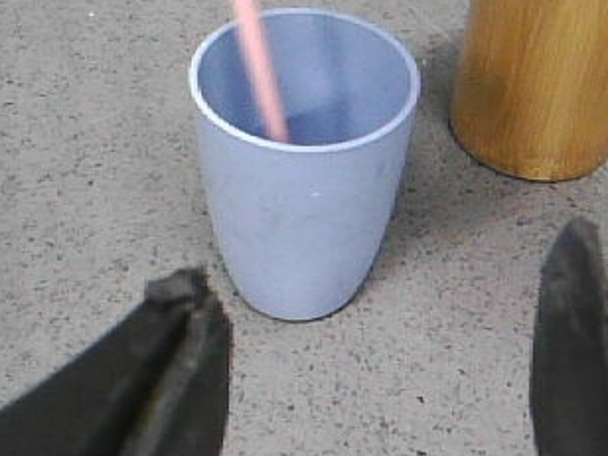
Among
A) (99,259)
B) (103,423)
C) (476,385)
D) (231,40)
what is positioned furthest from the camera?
(99,259)

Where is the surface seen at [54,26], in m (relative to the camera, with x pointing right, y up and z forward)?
(-0.130, 0.106, 0.517)

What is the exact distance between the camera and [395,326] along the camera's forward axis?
0.387m

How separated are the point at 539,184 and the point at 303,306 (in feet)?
0.451

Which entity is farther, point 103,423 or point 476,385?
point 476,385

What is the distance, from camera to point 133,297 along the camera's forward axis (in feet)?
1.302

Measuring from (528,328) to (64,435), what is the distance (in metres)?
0.325

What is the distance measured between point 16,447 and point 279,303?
29.4 centimetres

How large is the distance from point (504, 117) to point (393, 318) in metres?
0.106

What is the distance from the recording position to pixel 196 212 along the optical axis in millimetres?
428

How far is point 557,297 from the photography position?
11.3 centimetres

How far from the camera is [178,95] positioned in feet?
1.577

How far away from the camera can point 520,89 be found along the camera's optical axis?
0.410 m

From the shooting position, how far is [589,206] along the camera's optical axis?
1.422 feet

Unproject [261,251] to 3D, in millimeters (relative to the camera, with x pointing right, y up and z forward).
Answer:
(-15, -8, 346)

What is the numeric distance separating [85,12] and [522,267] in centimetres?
27.4

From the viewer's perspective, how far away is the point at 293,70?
36.6 cm

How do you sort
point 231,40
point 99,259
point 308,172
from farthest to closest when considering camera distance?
1. point 99,259
2. point 231,40
3. point 308,172

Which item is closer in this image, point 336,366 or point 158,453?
point 158,453

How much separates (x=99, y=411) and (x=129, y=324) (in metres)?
0.017

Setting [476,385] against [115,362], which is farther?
[476,385]

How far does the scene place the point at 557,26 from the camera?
38.0cm

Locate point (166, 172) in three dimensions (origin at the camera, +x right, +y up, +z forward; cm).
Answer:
(-6.1, 2.5, 44.4)
